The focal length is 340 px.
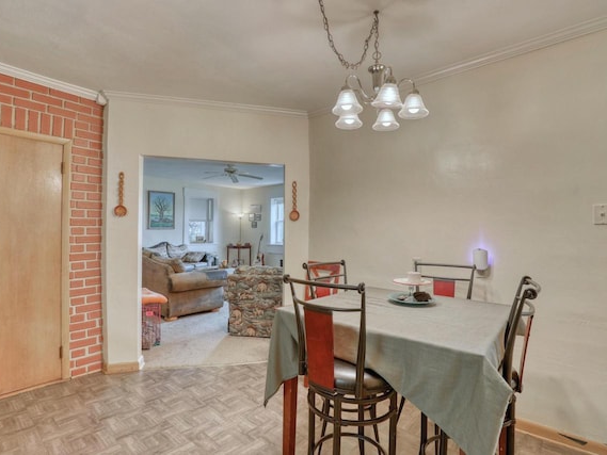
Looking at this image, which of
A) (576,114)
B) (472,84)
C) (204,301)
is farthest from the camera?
(204,301)

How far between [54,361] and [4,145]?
1693 mm

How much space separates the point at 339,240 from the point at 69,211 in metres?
2.30

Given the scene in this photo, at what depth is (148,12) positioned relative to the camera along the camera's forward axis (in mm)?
1856

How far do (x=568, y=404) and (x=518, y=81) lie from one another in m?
2.03

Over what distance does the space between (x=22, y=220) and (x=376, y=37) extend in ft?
9.26

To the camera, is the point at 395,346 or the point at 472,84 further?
the point at 472,84

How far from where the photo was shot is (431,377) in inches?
49.6

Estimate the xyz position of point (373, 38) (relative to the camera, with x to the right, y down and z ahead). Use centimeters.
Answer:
(44, -117, 210)

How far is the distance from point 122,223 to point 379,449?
2.57m

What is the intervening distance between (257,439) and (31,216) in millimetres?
2319

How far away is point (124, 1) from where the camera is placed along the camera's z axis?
177 cm

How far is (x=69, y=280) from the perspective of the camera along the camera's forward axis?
2.80 meters

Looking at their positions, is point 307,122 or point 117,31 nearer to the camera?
point 117,31

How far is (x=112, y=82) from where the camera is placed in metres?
2.73

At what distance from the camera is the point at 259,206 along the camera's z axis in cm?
889

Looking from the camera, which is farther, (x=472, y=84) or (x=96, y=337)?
(x=96, y=337)

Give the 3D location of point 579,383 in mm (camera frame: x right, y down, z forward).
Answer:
(1628, 918, 1984)

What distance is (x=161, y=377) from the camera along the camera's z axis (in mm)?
2857

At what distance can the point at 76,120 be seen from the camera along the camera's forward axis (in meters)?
2.85

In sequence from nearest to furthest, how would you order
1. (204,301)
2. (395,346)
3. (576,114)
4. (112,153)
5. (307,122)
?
(395,346) → (576,114) → (112,153) → (307,122) → (204,301)

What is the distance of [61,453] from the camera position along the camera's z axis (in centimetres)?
190

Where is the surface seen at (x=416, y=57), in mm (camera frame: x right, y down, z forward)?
(782, -1179, 2345)
